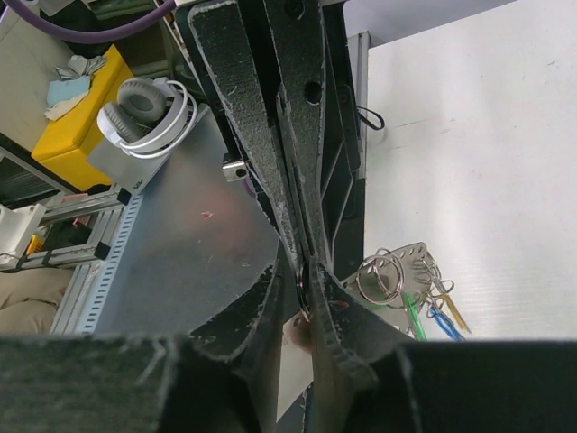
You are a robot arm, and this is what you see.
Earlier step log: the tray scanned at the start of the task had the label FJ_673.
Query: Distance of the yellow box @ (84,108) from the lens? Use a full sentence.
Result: From the lens, the yellow box @ (84,108) is about 2.31 metres away.
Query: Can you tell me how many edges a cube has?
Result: Twelve
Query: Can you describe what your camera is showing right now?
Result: Dark gripper jaws reach over a pale work surface beside a metal plate with wire rings and thin coloured pieces, with white and grey headphones and something yellow in the background.
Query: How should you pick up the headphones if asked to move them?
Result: Gently, by the headband
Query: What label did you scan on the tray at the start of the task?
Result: FJ_673
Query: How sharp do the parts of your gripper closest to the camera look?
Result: Blurry and out of focus
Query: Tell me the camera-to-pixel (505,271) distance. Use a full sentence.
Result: The camera is separated from pixel (505,271) by 0.40 metres.
